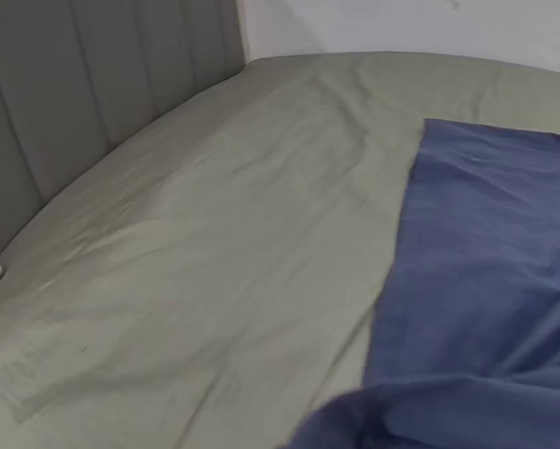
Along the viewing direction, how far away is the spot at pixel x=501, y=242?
Roughly 26 centimeters.

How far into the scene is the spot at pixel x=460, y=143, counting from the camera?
42 centimeters.

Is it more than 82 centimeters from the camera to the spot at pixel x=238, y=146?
No

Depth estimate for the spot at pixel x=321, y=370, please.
It's about 20 centimeters away.

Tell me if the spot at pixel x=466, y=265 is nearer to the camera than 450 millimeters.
Yes

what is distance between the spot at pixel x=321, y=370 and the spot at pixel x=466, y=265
approx 13 centimeters

